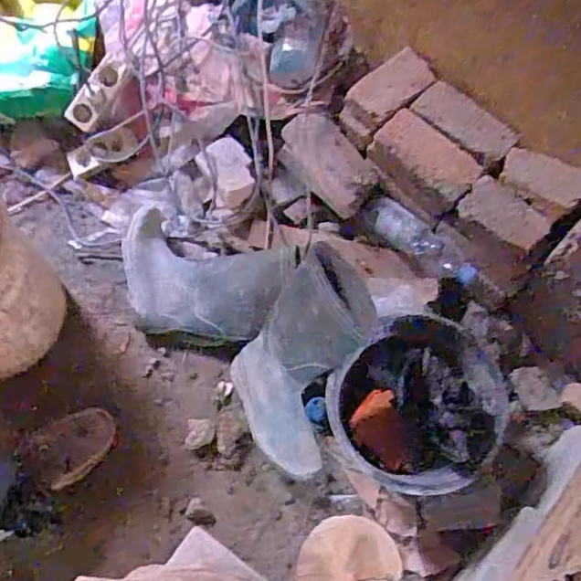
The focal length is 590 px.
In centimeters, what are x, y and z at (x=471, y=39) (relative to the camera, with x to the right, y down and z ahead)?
(31.6, -43.7, 102.7)

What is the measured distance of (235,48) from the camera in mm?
1064

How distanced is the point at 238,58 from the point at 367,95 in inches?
9.60

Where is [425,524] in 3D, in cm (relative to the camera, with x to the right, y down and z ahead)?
(22.4, 39.0, 98.1)

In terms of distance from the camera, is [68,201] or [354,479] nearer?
[354,479]

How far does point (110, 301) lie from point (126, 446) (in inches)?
11.87

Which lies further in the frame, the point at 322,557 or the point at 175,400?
the point at 175,400

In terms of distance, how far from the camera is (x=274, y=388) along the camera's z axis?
3.327 ft

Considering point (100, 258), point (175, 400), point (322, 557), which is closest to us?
point (322, 557)

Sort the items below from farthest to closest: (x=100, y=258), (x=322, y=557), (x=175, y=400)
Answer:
(x=100, y=258) > (x=175, y=400) > (x=322, y=557)

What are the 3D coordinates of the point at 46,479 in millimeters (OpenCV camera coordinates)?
(-429, 331, 1035)

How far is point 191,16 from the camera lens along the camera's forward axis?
1.133 meters

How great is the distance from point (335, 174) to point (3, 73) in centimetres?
70.7

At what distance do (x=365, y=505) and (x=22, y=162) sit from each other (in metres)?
1.028

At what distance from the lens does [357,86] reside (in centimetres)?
104.9

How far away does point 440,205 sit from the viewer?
1.004 meters

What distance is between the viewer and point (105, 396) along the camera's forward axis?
1148 millimetres

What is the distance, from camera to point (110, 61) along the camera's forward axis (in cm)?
111.9

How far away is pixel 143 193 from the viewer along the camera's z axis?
1.252m

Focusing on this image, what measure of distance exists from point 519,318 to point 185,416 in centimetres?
63.0

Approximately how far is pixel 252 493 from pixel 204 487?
0.088 meters

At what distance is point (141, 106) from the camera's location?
116.4cm
